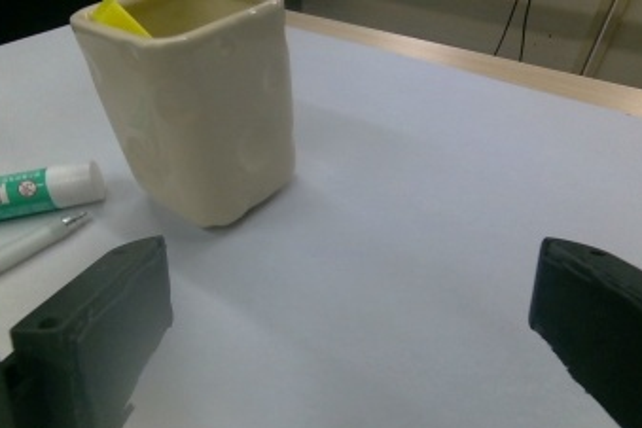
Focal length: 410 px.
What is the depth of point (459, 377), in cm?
16.7
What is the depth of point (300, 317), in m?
0.19
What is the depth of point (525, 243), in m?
0.22
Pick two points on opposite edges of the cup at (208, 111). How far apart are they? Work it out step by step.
Actual size ≈ 9.4 cm
Opposite edges: (108, 115), (292, 108)
Size in the image = √((292 − 108)² + (115 − 108)²) = 184 px
